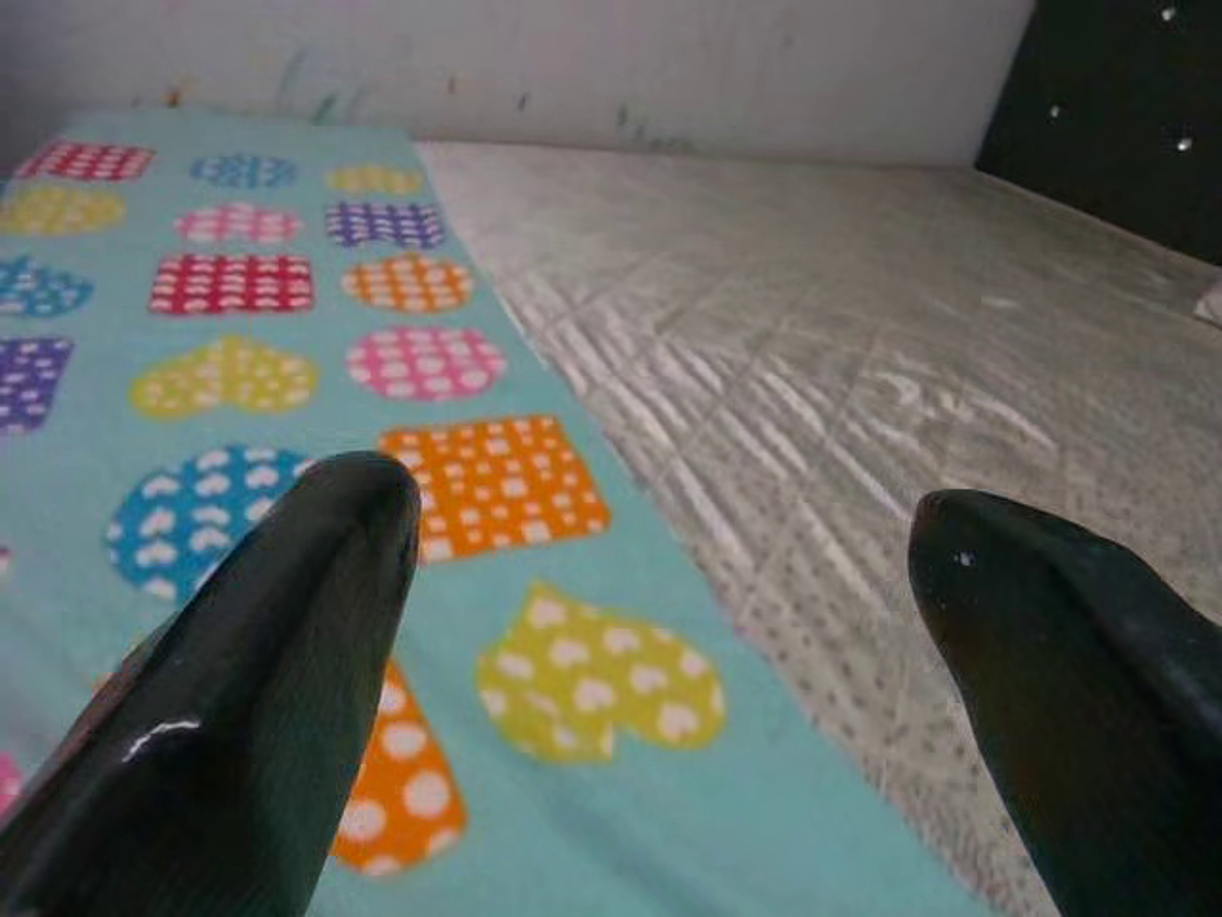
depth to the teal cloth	34 cm
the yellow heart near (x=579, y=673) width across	12 cm
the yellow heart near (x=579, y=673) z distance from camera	39 cm
